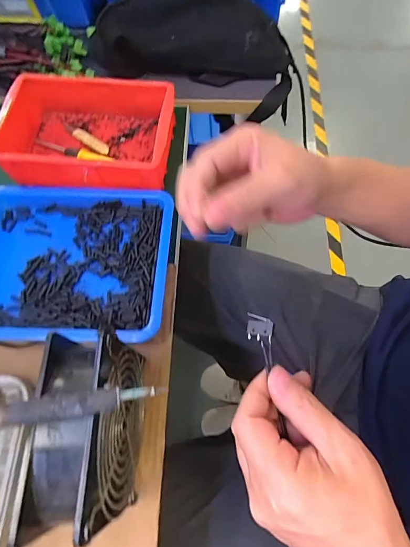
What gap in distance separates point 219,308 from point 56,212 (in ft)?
0.83

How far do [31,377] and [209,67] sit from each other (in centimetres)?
44.2

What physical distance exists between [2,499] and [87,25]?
628mm

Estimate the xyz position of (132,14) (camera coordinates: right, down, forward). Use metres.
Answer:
(-0.094, -0.339, 0.441)

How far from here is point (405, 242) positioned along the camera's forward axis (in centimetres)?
37.9

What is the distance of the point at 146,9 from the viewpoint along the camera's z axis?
441 mm

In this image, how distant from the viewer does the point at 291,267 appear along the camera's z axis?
20.24 inches

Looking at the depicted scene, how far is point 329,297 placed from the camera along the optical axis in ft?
1.60

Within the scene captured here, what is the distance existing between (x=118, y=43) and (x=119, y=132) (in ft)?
0.39

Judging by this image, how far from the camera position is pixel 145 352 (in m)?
0.36

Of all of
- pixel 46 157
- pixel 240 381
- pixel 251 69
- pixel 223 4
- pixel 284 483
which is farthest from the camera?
pixel 240 381

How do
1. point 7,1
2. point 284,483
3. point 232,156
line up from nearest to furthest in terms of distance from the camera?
point 284,483
point 232,156
point 7,1

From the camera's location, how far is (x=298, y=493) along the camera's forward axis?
0.20 meters

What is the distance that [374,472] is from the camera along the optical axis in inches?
8.26

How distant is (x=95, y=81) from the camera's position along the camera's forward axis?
431mm

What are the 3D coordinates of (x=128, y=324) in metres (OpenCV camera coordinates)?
(-0.075, 0.049, 0.362)

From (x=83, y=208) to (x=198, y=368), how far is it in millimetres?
778

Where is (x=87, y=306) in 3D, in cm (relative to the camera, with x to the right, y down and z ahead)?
(-11.8, 3.2, 37.2)

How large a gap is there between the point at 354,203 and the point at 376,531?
0.788 ft

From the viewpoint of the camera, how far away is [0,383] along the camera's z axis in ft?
1.12

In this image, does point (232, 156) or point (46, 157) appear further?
point (46, 157)

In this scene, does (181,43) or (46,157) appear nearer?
(46,157)

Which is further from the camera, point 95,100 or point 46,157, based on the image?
point 95,100
